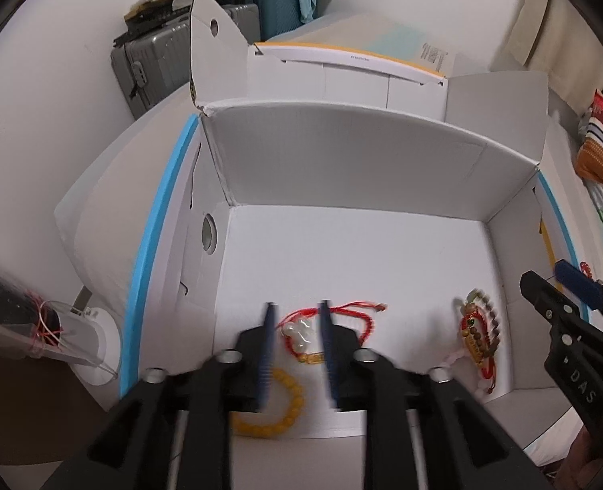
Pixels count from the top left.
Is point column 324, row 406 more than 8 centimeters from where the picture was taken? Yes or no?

yes

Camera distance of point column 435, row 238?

25.0 centimeters

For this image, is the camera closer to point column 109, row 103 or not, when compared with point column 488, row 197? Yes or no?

no

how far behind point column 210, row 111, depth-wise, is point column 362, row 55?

15.3 centimeters

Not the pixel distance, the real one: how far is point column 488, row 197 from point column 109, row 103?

95.6 centimeters

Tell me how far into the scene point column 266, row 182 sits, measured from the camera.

22.2 centimeters

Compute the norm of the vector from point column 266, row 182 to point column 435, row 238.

19.3 centimeters

